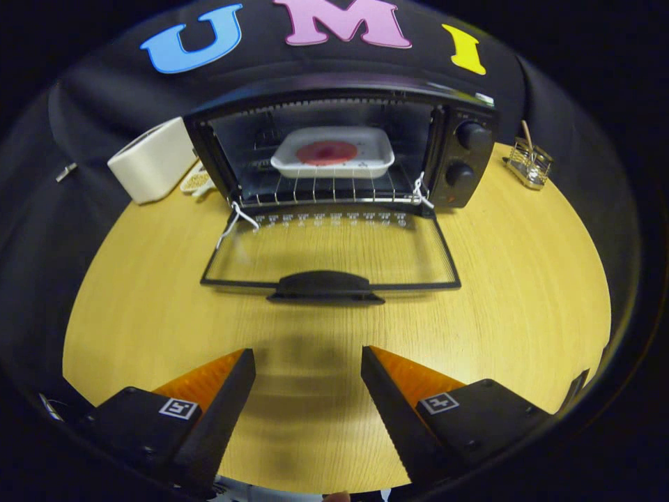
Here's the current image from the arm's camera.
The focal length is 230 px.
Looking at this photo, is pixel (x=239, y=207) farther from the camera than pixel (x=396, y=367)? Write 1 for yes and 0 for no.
1
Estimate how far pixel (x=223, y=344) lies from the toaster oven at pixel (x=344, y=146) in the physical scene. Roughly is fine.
Around 12 in.
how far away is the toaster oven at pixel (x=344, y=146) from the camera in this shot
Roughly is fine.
Around 11 in.
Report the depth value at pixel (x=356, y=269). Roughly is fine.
Around 10 in.
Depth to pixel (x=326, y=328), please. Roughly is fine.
Around 9 in.
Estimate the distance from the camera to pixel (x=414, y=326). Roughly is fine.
Around 9 in.
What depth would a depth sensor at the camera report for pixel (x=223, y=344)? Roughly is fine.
Around 8 in.
